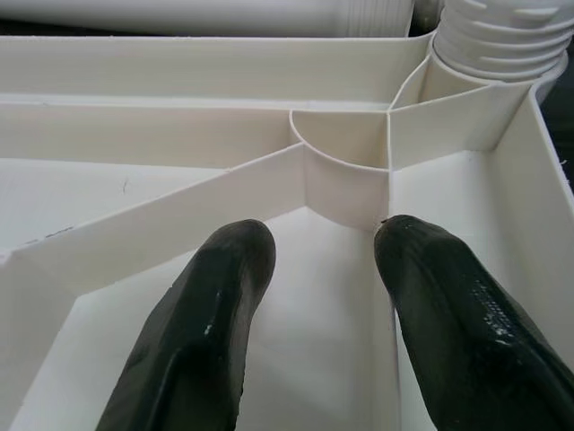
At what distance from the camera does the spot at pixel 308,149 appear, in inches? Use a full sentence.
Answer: Measured from the camera, the spot at pixel 308,149 is 5.7 inches away.
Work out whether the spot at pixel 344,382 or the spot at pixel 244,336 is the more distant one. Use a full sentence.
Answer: Looking at the spot at pixel 344,382 and the spot at pixel 244,336, the one further back is the spot at pixel 344,382.
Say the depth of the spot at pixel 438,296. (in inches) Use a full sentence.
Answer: Measured from the camera, the spot at pixel 438,296 is 2.6 inches away.
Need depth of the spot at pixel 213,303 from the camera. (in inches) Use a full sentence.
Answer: Measured from the camera, the spot at pixel 213,303 is 2.4 inches away.
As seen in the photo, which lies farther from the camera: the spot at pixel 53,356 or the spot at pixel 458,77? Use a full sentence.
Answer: In this photo, of the spot at pixel 53,356 and the spot at pixel 458,77, the more distant one is the spot at pixel 458,77.
